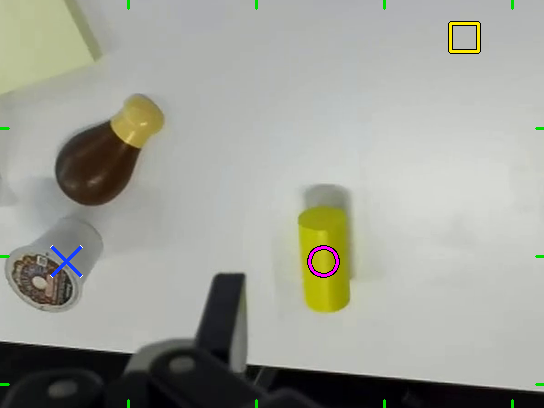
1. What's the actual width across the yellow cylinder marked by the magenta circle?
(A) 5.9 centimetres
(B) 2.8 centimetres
(B)
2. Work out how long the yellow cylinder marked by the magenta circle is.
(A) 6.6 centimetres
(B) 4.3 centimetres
(A)
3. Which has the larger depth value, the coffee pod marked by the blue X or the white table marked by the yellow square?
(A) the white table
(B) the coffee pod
(B)
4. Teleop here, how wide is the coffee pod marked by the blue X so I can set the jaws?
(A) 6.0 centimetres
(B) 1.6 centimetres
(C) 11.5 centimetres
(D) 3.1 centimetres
(A)
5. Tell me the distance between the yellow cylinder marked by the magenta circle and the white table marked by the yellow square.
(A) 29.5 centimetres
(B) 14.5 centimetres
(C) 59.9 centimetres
(B)
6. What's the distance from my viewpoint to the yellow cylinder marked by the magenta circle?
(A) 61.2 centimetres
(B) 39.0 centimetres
(B)
